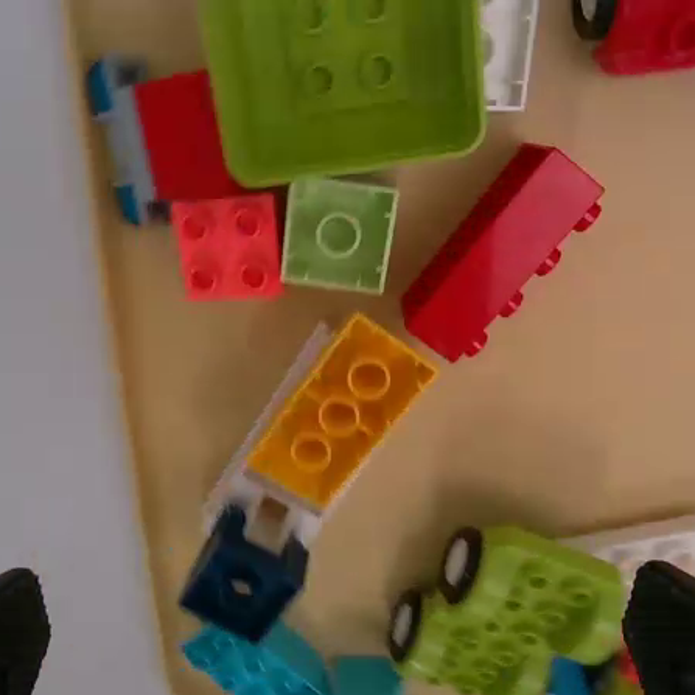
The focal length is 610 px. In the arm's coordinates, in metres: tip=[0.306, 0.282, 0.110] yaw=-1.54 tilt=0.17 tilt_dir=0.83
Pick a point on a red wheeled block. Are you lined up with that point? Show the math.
Red wheeled block: pixel (694, 33)
Going straight down, the gripper lands at: (377, 375)
Offset right in the image ≈ 0.083 m
Offset up in the image ≈ 0.096 m
Image right, in the arm's axes = (cos(yaw), sin(yaw)) = (cos(-1.54), sin(-1.54)) = (0.031, -1.000)
Image up, in the arm's axes = (-sin(yaw), cos(yaw)) = (1.000, 0.031)
Move = offset right · image right + offset up · image up = 0.083 · (0.031, -1.000) + 0.096 · (1.000, 0.031) = (0.099, -0.080) m
Goal = tip + move = (0.306, 0.282) + (0.099, -0.080) = (0.405, 0.202) m
Length of the move = √(0.099² + (-0.080)²) = 0.127 m
Lined up (within 0.02 m)? 0.127 ≥ 0.02, so no
